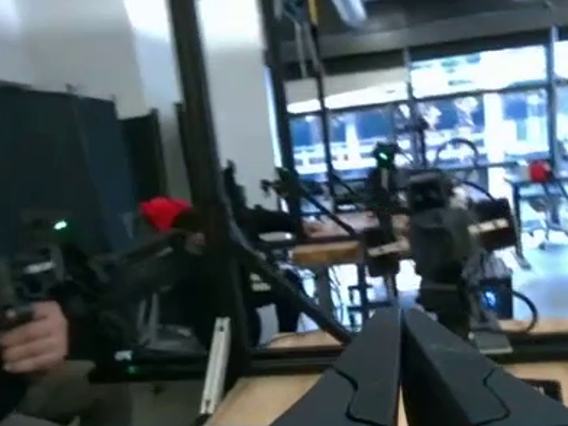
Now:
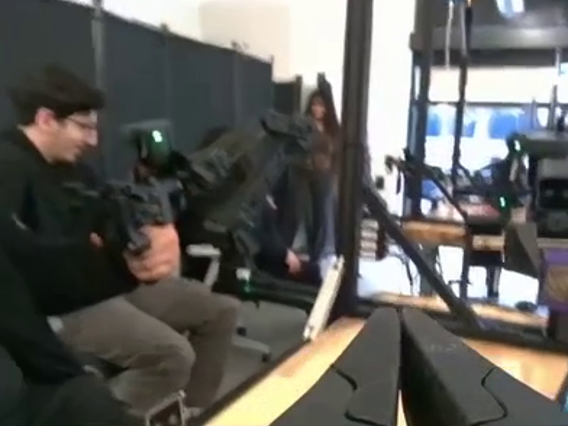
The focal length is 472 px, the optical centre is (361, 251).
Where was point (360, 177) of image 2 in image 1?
[226, 234]
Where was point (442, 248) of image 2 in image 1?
[333, 268]
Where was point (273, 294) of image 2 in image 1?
[160, 371]
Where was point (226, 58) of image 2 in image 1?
[63, 104]
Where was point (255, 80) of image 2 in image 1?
[100, 124]
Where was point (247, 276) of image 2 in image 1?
[128, 355]
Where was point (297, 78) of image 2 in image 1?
[152, 111]
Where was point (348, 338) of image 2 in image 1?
[248, 403]
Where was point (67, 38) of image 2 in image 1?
out of view
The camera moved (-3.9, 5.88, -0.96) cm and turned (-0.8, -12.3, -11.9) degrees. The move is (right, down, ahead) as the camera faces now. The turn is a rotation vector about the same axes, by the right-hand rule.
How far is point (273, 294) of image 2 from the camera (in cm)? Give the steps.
Same point in image 1: (160, 371)
Lens distortion: small
Without the rotation = (160, 371) rotated by (0.8, 12.3, 11.9) degrees = (253, 325)
Parallax in y = 325 - 294 = 31 px
Pixels from centre = 325 - 251 = 74 px
Depth = (focal length × move down - pixels from centre × move ahead) / parallax = (472 × 5.88 - 74 × (-0.96)) / 31 = (2775.36 - (-71.04)) / 31 = 2846.4 / 31 = 91.8 cm
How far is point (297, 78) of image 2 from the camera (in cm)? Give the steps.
Same point in image 1: (152, 111)
Lens distortion: small
Without the rotation = (152, 111) rotated by (0.8, 12.3, 11.9) degrees = (294, 85)
Parallax in y = 85 - 78 = 7 px, too small to triangulate
Depth by eye ≈ 374.3 cm
